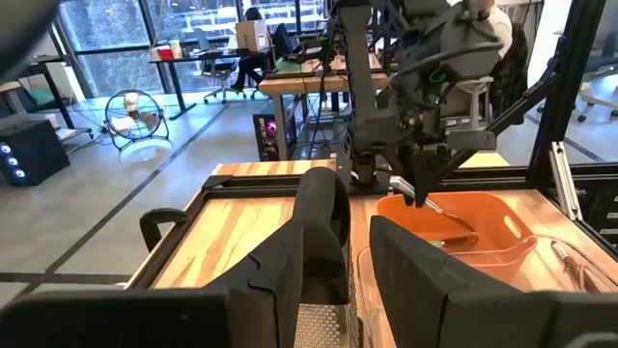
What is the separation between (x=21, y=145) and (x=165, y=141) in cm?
126.3

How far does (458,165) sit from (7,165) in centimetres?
379.0

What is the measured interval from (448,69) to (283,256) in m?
0.318

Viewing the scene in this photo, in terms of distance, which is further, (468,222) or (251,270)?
(468,222)

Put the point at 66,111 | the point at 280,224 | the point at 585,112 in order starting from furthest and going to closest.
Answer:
the point at 66,111
the point at 585,112
the point at 280,224

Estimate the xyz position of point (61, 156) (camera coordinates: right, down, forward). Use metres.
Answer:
(-2.581, -0.215, 3.194)

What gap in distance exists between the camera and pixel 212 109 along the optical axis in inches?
183.68

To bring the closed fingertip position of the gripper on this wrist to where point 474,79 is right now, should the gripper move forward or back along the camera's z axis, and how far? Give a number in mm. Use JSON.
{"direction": "forward", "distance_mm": 211}

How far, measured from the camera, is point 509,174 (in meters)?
0.683

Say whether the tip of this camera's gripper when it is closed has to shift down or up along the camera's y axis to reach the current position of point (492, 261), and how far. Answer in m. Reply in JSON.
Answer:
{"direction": "down", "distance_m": 0.094}

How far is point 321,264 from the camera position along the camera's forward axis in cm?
22.6

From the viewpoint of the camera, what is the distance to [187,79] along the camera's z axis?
4660 mm

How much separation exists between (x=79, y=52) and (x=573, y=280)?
235.08 inches

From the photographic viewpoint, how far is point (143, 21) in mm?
4377

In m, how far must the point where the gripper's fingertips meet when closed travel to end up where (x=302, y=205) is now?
0.130

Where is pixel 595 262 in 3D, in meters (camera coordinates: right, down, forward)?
(0.430, 0.129, 0.467)

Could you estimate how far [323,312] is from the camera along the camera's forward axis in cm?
24.4

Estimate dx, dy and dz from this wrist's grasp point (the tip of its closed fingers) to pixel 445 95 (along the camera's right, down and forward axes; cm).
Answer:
(13.9, -10.9, 23.4)

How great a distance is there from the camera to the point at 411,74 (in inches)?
14.34

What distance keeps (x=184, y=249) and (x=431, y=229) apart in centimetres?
44.6

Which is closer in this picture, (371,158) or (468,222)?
(468,222)

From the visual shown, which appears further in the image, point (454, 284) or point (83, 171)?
point (83, 171)

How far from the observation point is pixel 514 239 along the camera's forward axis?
18.01 inches

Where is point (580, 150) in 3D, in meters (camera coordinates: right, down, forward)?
(2.159, -0.213, 2.471)

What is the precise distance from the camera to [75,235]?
217.3cm

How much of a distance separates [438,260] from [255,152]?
3.173m

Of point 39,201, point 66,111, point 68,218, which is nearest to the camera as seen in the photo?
point 68,218
